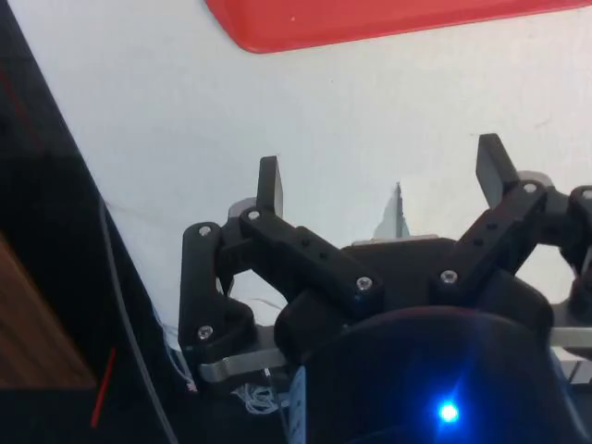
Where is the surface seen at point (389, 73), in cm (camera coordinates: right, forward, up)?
(9.5, 58.5, 16.4)

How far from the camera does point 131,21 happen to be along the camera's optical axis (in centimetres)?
55.5

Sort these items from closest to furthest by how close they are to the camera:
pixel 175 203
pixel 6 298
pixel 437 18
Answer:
1. pixel 437 18
2. pixel 175 203
3. pixel 6 298

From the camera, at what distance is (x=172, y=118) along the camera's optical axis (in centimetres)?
63.6

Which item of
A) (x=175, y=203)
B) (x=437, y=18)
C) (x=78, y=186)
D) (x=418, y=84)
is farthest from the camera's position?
(x=78, y=186)

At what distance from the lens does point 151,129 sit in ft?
2.125

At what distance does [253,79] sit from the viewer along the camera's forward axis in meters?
0.595

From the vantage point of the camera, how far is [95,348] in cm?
130.8

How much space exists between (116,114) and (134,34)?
0.104 meters

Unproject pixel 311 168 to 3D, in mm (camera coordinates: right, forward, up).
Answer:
(16, 680, 77)

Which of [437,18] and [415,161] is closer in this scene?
[437,18]

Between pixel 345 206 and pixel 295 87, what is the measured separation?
0.184 metres

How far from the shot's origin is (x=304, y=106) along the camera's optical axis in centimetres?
61.8

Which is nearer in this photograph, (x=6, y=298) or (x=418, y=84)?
(x=418, y=84)

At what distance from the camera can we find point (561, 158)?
656mm

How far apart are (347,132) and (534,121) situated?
8.01 inches

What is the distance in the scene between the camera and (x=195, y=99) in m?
0.617

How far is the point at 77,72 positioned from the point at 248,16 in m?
0.198

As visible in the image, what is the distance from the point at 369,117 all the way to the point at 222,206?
22.8 cm

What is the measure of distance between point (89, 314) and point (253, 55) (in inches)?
41.92

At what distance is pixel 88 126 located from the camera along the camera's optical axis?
0.649 meters

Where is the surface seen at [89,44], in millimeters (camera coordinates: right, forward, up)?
(-211, 575, 190)

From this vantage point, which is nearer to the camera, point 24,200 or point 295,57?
point 295,57
